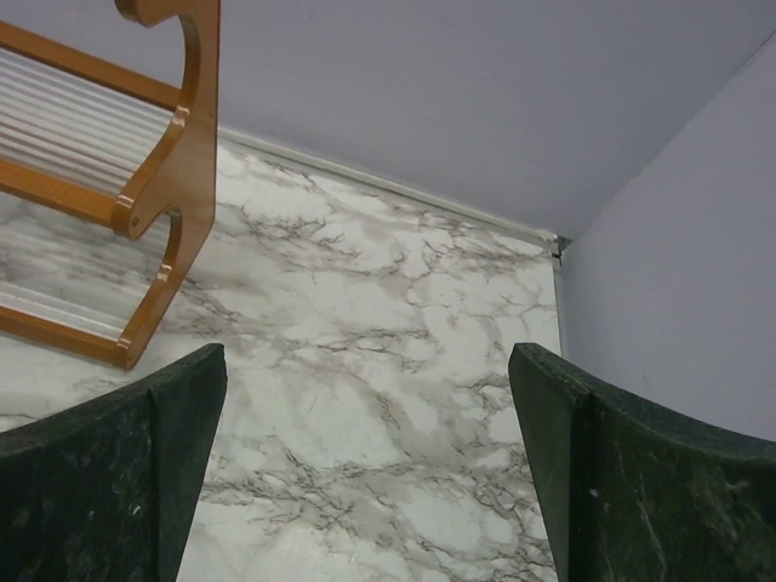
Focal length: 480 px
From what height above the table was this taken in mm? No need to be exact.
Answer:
About 434 mm.
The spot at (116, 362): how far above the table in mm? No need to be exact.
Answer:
About 16 mm.
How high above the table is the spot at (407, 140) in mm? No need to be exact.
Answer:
About 61 mm.
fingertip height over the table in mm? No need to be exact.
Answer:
About 304 mm.
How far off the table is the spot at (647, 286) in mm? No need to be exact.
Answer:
About 103 mm.
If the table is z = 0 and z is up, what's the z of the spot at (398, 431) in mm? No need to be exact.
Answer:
About 0 mm.
